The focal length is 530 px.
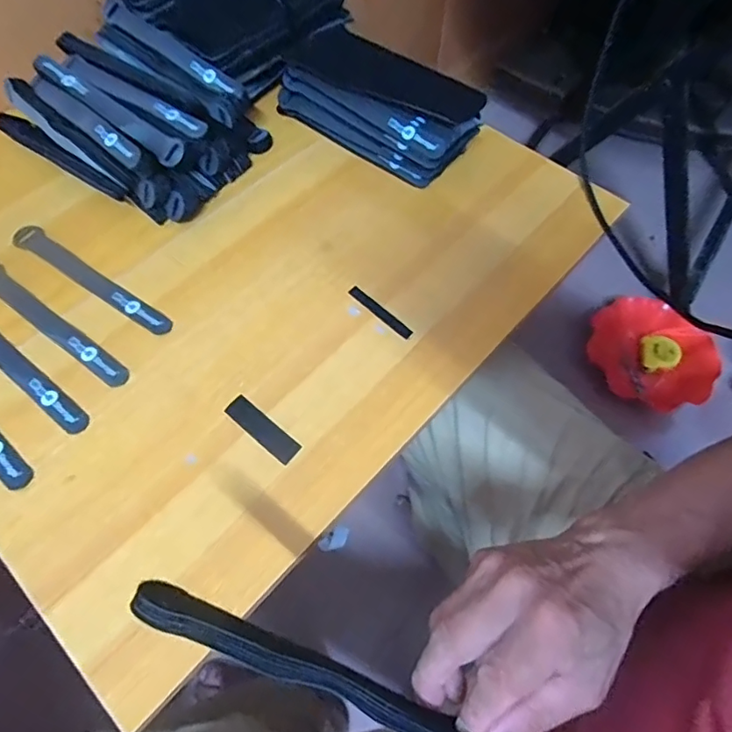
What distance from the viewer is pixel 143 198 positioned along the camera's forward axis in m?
0.498

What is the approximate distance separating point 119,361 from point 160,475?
0.364ft

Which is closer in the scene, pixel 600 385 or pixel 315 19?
pixel 315 19

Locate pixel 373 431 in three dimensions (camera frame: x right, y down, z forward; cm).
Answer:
(0.5, 5.2, 42.2)

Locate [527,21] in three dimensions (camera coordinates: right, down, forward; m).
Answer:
(0.357, -0.763, 1.161)

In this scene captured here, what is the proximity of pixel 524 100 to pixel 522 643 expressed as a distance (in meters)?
1.466

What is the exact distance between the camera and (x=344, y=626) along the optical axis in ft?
2.641

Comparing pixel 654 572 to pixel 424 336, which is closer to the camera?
pixel 654 572

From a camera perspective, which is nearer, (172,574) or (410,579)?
(172,574)

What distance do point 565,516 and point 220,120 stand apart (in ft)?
1.635

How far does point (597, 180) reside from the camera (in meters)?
1.296

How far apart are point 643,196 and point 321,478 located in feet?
3.778

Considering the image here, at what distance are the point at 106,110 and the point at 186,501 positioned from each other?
0.383 metres

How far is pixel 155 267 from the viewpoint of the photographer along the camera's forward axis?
0.501m

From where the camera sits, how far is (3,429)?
42.4 centimetres

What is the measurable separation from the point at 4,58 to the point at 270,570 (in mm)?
611

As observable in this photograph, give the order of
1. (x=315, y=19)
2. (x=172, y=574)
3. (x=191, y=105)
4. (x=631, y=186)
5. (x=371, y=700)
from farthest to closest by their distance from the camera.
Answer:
(x=631, y=186)
(x=315, y=19)
(x=191, y=105)
(x=172, y=574)
(x=371, y=700)

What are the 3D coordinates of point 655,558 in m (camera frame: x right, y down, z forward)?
(0.170, 0.113, 0.313)

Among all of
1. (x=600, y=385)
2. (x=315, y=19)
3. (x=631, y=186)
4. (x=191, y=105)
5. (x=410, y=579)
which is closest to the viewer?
(x=191, y=105)

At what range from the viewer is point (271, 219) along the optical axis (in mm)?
524

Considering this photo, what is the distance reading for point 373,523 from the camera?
0.869 m

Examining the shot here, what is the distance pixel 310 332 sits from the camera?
46.6cm

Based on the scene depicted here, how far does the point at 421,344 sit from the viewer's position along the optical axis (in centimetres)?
45.1
